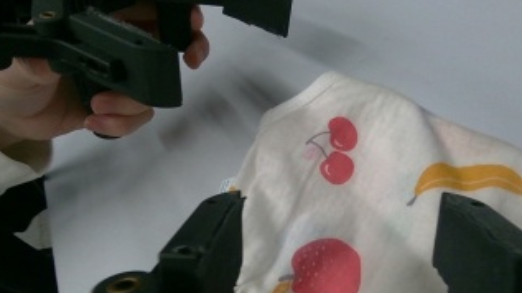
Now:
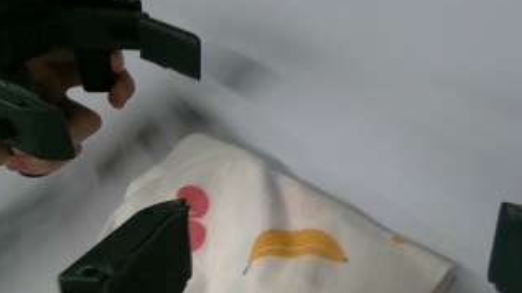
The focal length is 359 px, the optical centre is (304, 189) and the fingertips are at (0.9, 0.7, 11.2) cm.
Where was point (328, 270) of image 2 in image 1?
[513, 203]
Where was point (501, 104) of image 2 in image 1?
out of view
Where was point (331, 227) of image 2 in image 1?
[512, 163]
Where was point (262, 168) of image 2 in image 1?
[416, 107]
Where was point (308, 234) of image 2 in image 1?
[482, 169]
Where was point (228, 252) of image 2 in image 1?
[383, 185]
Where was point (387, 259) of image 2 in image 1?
out of view
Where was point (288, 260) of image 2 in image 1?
[464, 193]
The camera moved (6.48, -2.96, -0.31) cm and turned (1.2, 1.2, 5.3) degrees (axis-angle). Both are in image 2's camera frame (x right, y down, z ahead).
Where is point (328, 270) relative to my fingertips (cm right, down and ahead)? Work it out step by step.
Match in image 1: (513, 203)
Lens distortion: small
With the camera's turn undone = (513, 203) rotated by (-1.2, -1.2, -5.3) degrees = (504, 192)
Disparity in x = 504 - 328 = 176 px
Pixels from centre = 504 - 304 = 200 px
Depth = (focal length · move right - pixels from centre · move ahead) / disparity = (359 · 6.48 - 200 · (-0.31)) / 176 = (2326.32 - (-62)) / 176 = 2388.32 / 176 = 13.6 cm
Right of the camera = (x - centre x) · depth / focal length = (328 - 304) · 13.6 / 359 = 0.9 cm
Down from the camera = (y - centre y) · depth / focal length = (270 - 189) · 13.6 / 359 = 3.1 cm
Offset = (right, down, depth) - fingertips = (0.9, 3.1, 13.6) - (0.9, 0.7, 11.2) = (0.0, 2.4, 2.4) cm
Between the fingers? no
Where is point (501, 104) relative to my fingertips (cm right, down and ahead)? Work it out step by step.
Match in image 1: out of view, so can't triangulate
Estimated depth ≈ 14.7 cm
Right of the camera = (x - centre x) · depth / focal length = (501 - 304) · 14.7 / 359 = 8.1 cm
Down from the camera = (y - centre y) · depth / focal length = (104 - 189) · 14.7 / 359 = -3.5 cm
Offset = (right, down, depth) - fingertips = (8.1, -3.5, 14.7) - (0.9, 0.7, 11.2) = (7.2, -4.2, 3.5) cm
Between the fingers? no
